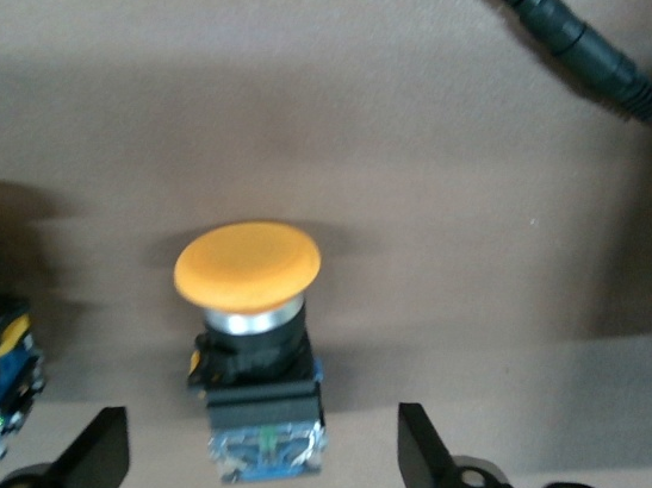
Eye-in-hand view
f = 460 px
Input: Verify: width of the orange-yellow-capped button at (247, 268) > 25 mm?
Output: Yes
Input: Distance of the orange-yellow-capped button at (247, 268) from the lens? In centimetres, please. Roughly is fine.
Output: 12 cm.
